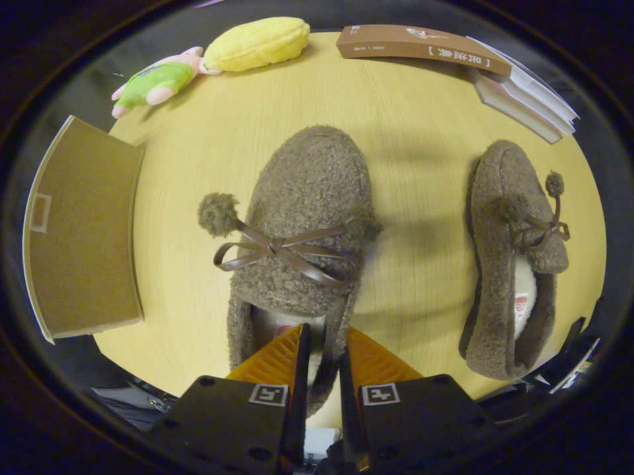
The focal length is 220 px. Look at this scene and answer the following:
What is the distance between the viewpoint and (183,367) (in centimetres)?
16.2

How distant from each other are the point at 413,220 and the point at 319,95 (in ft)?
0.651

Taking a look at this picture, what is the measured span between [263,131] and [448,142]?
0.203 meters

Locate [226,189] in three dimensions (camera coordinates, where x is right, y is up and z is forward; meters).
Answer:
(-0.092, 0.056, 0.202)

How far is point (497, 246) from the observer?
0.114 metres

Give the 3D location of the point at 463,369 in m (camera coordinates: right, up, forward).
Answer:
(0.148, -0.153, 0.141)

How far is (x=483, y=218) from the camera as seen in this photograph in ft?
0.432

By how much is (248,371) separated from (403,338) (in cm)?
13.8

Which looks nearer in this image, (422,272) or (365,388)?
(365,388)

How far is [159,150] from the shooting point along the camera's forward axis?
22.9cm

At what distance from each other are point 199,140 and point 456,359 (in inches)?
16.01

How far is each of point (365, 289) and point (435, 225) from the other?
92mm

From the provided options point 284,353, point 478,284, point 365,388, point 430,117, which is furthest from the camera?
point 430,117

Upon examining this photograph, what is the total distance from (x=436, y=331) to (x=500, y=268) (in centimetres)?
9.1

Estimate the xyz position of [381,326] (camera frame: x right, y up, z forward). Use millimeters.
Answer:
(54, -87, 163)

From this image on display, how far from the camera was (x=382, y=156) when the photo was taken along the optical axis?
190 mm

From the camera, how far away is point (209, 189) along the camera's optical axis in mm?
205

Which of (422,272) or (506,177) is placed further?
(422,272)

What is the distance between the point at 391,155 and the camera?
0.189 meters

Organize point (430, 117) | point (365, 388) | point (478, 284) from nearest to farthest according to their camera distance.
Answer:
point (365, 388) < point (478, 284) < point (430, 117)

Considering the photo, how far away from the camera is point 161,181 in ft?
0.714

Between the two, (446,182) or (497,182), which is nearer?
(497,182)

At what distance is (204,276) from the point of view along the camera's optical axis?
0.187m
